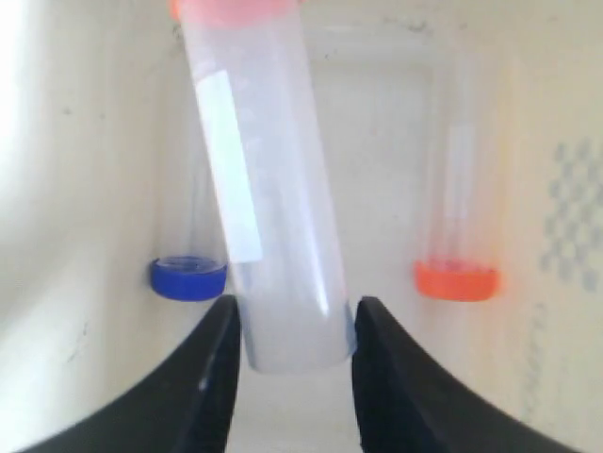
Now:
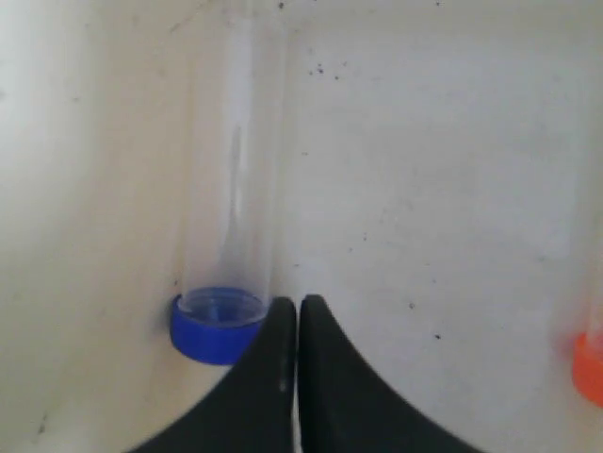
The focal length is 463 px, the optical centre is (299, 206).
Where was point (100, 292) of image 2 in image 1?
[110, 247]
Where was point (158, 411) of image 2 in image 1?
[141, 346]
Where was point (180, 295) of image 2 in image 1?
[158, 259]
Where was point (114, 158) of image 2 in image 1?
[118, 156]
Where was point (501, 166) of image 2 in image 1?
[366, 157]
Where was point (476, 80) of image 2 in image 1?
[347, 104]
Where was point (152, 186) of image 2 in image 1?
[137, 178]
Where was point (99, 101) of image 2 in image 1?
[111, 118]
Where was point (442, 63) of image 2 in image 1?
[327, 94]
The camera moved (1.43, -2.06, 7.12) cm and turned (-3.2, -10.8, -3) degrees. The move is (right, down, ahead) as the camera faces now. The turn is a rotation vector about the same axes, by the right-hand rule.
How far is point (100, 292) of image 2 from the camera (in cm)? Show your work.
Match in image 1: (110, 247)
Lens distortion: small
With the camera's turn undone = (110, 247) rotated by (3.2, 10.8, 3) degrees = (205, 212)
Parallax in x = 205 - 100 = 105 px
Pixels from centre = 205 - 299 = -94 px
Depth = (focal length × move right - pixels from centre × move ahead) / parallax = (463 × 1.43 - (-94) × 7.12) / 105 = (662.09 - (-669.28)) / 105 = 1331.37 / 105 = 12.7 cm
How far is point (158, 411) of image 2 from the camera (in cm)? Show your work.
Match in image 1: (141, 346)
Lens distortion: small
With the camera's turn undone = (141, 346) rotated by (3.2, 10.8, 3) degrees = (229, 307)
Parallax in y = 307 - 411 = -104 px
Pixels from centre = 307 - 206 = 101 px
Depth = (focal length × move down - pixels from centre × move ahead) / parallax = (463 × (-2.06) - 101 × 7.12) / (-104) = (-953.78 - 719.12) / (-104) = -1672.9 / (-104) = 16.1 cm
